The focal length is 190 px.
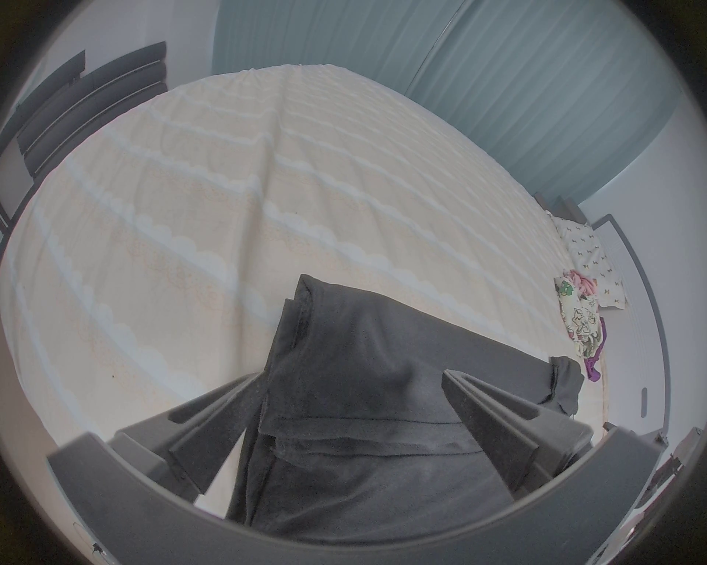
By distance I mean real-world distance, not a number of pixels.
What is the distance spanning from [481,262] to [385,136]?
294mm

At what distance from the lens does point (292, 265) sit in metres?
0.14

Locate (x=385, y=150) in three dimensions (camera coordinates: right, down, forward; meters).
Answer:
(0.056, -0.224, 0.282)

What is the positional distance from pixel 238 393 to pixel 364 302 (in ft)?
0.28

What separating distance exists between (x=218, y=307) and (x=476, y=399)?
0.485 ft

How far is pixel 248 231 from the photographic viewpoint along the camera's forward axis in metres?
0.14

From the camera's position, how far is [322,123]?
10.10 inches

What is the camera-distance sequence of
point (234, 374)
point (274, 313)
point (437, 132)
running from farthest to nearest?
point (437, 132) > point (274, 313) > point (234, 374)

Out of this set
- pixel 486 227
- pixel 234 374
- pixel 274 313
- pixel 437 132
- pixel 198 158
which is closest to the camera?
pixel 234 374

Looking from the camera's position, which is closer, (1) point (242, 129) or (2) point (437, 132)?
(1) point (242, 129)

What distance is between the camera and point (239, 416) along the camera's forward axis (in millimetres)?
64

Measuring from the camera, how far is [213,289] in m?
0.11

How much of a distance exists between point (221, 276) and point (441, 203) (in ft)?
0.98

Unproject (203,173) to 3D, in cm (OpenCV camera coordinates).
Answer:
(-14.8, -10.8, 14.3)

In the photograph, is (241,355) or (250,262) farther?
(250,262)

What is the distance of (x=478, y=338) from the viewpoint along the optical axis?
0.526 ft

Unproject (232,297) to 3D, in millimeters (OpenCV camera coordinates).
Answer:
(-79, 10, 114)

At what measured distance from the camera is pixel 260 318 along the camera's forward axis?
11.7 cm

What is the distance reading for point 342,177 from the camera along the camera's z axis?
205 mm

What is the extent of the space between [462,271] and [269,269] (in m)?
0.21

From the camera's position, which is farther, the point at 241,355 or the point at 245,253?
the point at 245,253

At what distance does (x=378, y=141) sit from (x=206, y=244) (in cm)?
32.3

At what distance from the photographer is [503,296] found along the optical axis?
0.23 metres
